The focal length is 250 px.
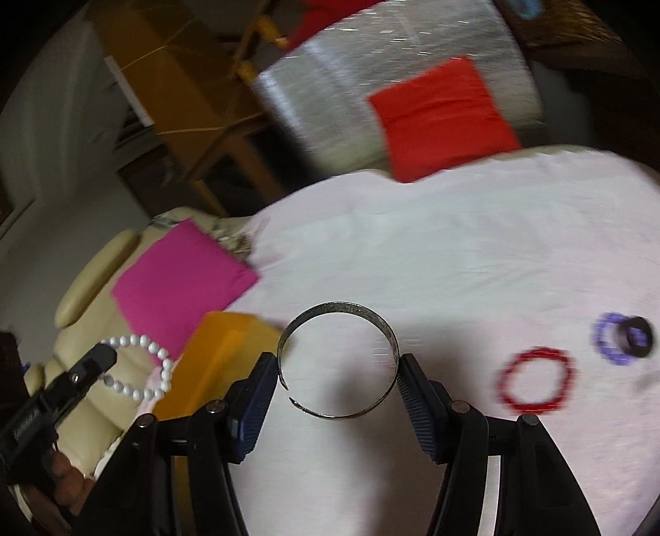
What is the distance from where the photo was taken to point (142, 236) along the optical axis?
2.773 ft

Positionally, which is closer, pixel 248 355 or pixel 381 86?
pixel 248 355

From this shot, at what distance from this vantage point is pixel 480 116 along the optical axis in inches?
19.67

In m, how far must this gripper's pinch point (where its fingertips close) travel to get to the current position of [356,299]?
0.209

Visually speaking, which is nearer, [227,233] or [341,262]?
[341,262]

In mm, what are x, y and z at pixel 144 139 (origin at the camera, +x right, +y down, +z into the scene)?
(-3532, -2836, 3101)

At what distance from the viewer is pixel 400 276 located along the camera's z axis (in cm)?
31.8

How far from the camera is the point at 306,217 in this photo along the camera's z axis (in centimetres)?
63.4

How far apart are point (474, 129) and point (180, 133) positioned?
1149 mm

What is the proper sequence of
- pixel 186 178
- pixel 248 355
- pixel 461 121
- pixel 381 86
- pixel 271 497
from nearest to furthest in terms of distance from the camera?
1. pixel 271 497
2. pixel 248 355
3. pixel 461 121
4. pixel 381 86
5. pixel 186 178

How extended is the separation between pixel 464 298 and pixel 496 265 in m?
0.058

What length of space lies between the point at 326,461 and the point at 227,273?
0.550 meters

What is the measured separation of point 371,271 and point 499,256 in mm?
181

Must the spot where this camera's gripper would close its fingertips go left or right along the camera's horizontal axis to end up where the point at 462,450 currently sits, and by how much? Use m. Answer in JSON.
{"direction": "right", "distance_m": 0.035}

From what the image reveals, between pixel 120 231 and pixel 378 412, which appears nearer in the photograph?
pixel 378 412

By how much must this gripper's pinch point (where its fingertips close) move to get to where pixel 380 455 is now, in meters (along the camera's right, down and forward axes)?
(0.036, 0.097, 0.043)

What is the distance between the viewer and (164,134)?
0.842 metres

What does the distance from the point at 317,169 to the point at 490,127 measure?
0.748 m

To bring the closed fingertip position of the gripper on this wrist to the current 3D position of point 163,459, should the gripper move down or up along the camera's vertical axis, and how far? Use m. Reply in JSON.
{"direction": "down", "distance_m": 0.016}

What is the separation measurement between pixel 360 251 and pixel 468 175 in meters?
0.285

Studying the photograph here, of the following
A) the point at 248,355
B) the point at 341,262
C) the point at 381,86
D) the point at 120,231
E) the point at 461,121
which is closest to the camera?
the point at 248,355

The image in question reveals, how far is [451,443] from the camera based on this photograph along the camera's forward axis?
6.4cm

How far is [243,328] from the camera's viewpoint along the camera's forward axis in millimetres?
412

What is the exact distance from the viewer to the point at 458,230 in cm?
32.1

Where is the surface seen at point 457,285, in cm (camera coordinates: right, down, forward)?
(13.3, -0.5, 25.1)

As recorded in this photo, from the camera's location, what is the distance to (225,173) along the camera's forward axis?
3.121ft

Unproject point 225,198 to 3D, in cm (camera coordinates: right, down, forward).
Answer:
(-51.3, -43.6, 107.3)
